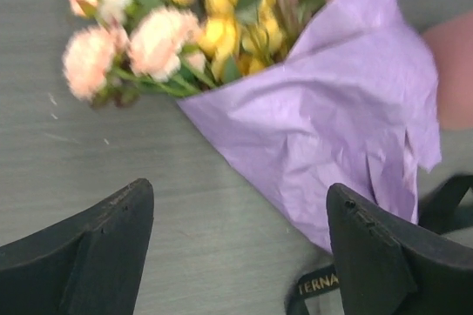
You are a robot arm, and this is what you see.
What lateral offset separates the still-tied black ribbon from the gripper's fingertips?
23 cm right

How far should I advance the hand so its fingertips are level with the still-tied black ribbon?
12 cm

